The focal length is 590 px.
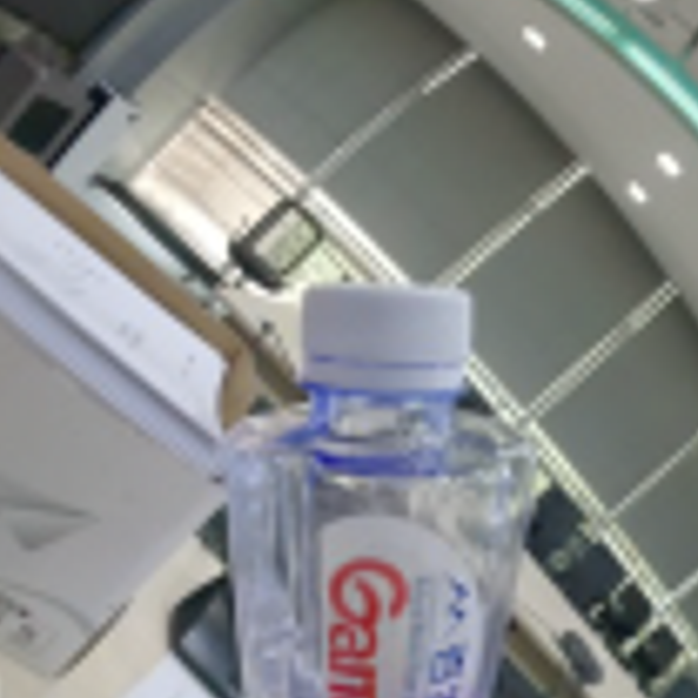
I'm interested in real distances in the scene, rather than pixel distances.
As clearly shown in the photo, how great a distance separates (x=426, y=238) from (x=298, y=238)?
105.6 centimetres

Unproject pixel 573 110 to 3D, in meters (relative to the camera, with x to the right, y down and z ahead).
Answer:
(1.664, -1.938, 4.040)

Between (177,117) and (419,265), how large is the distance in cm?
242.8

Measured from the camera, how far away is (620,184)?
14.244 feet

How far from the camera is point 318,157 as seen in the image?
4.808 m

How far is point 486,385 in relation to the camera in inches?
196.99

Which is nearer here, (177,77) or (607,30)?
(607,30)

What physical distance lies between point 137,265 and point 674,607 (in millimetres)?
6507

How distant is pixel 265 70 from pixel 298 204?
1377 millimetres

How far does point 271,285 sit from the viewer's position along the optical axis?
4453 millimetres

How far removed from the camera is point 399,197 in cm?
483.3

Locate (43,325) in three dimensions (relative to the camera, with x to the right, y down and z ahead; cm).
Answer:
(-14.6, -1.8, 25.6)

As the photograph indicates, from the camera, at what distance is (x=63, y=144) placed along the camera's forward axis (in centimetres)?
351.3

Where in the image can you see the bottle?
[385, 647]

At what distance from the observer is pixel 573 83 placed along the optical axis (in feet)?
12.115

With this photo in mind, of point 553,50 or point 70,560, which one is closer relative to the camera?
point 70,560

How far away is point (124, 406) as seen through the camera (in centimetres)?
26.5

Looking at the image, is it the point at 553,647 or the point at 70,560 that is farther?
the point at 553,647
